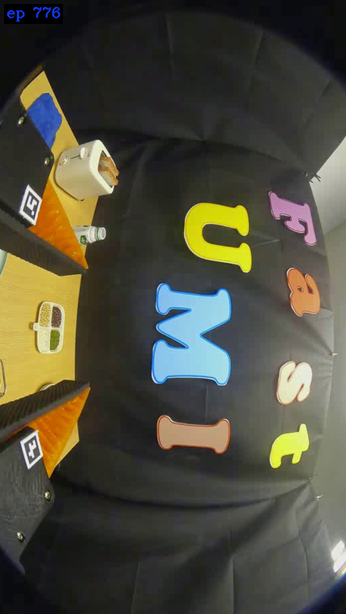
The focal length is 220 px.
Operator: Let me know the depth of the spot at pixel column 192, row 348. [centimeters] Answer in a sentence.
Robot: Its depth is about 71.8 cm.
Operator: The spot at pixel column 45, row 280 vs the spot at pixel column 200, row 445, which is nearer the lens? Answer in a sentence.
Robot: Pretty sure it's the spot at pixel column 45, row 280.
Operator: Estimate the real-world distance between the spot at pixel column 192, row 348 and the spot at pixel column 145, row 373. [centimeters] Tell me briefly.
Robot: Best guess: 20.0 cm.
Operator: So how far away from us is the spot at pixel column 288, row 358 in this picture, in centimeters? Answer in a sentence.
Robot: It's roughly 71.7 cm from the lens.
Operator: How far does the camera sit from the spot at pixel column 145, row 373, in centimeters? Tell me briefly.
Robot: Depth: 70.8 cm.
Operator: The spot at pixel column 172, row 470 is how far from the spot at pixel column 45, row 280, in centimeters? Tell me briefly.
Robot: Around 80.5 cm, point to point.
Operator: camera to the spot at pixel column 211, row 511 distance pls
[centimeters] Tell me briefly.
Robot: Close to 56.3 cm.
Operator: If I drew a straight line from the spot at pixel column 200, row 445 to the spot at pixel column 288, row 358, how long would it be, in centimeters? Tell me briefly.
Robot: About 50.1 cm apart.
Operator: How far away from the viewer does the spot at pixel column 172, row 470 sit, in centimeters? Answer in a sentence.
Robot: I'd estimate 62.6 cm.
